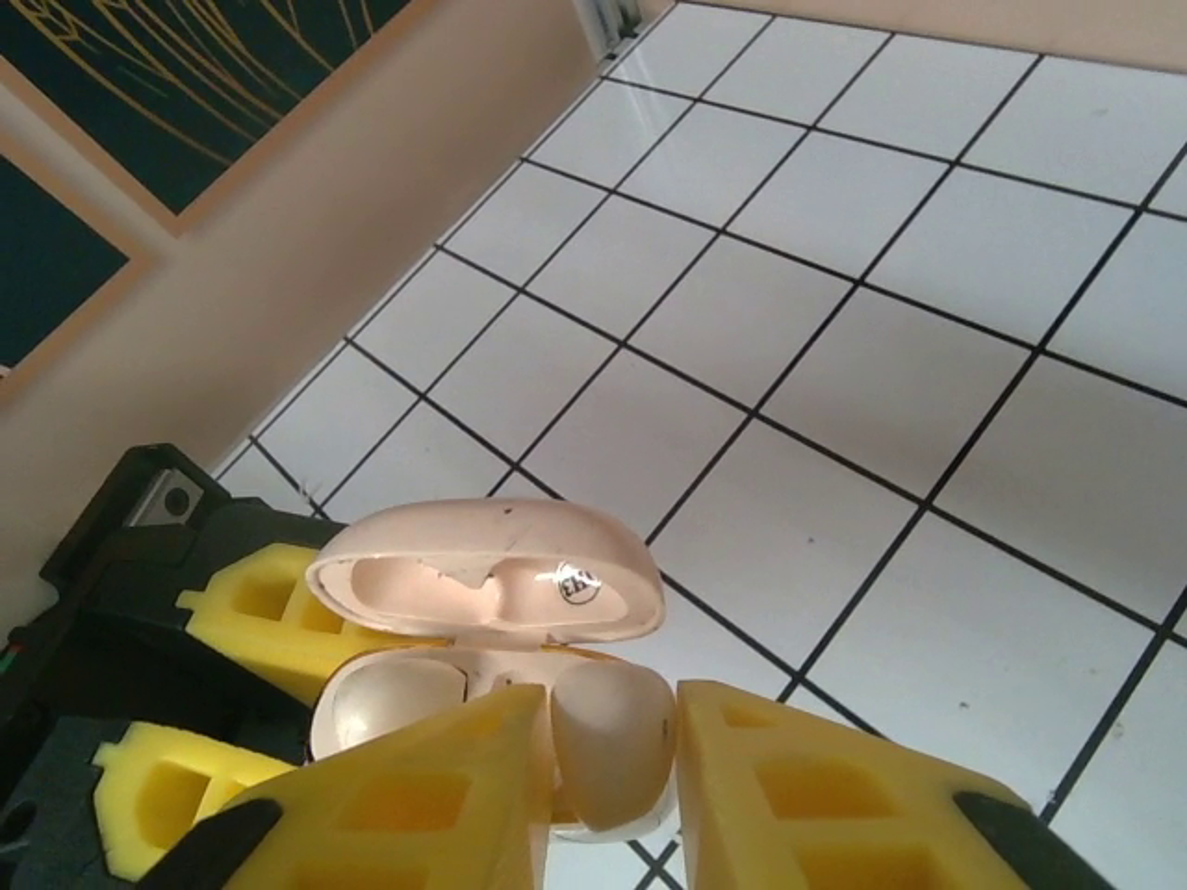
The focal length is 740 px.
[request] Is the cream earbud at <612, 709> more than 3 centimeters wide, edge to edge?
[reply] no
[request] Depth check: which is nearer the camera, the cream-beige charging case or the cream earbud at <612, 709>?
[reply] the cream earbud
